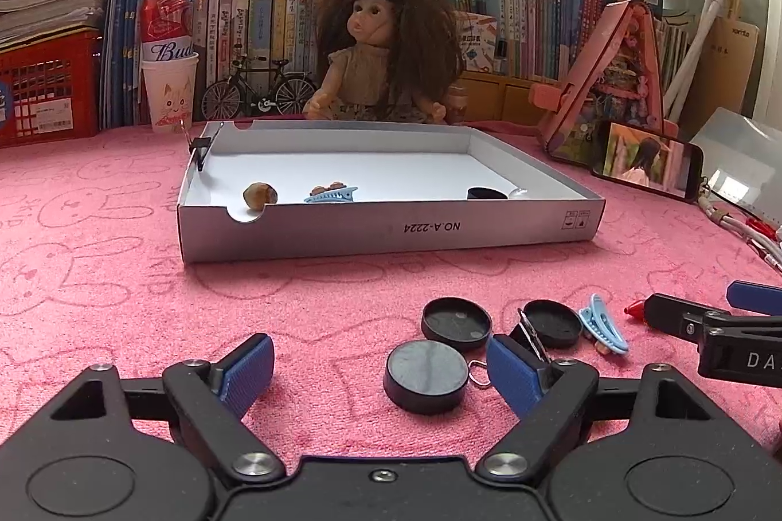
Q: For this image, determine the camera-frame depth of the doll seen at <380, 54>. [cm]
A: 51.2 cm
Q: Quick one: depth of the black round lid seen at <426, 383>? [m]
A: 0.151 m
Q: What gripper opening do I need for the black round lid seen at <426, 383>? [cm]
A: 3.1 cm
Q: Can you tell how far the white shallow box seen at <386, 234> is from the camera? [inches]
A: 9.8 in
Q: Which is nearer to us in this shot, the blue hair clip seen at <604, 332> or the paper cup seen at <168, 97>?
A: the blue hair clip
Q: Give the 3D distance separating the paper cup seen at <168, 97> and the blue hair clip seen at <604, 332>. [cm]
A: 51.3 cm
